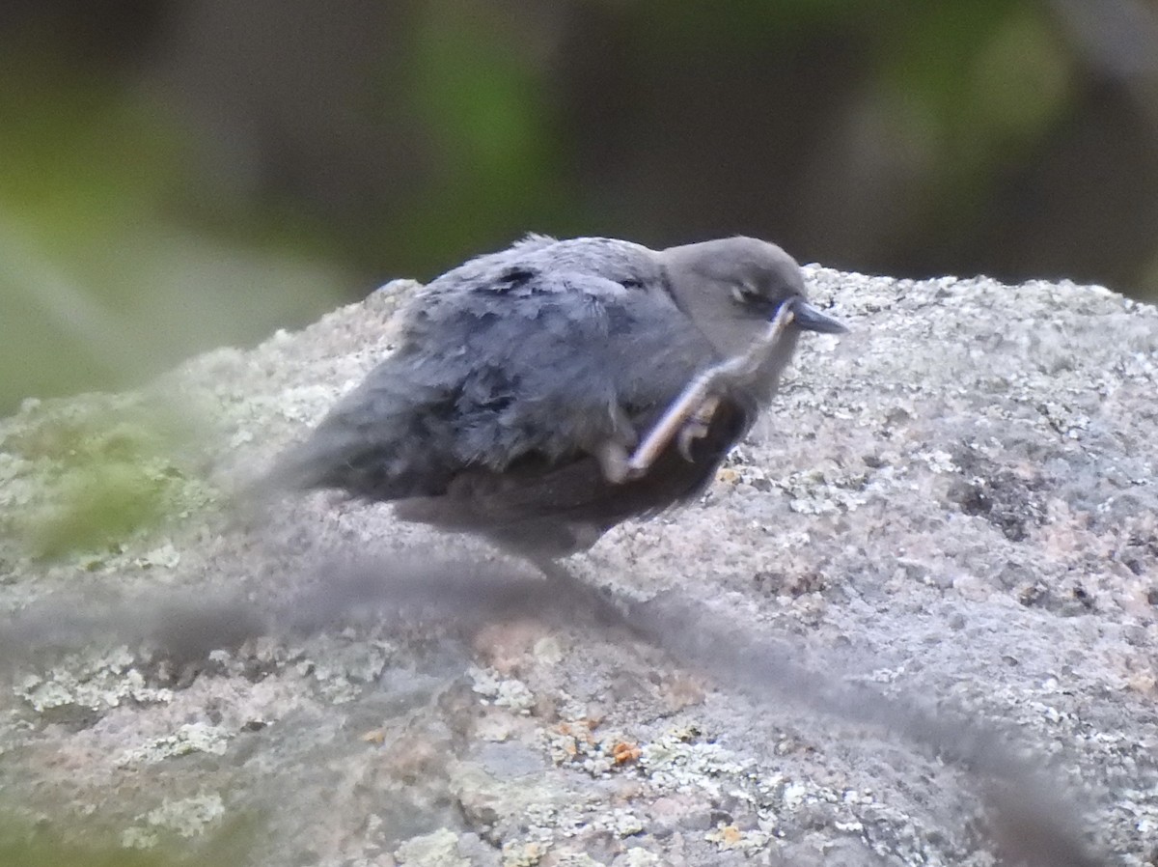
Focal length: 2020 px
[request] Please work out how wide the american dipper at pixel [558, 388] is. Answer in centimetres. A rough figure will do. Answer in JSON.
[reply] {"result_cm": 7}
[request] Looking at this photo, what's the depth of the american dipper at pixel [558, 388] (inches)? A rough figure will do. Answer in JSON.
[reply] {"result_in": 19}
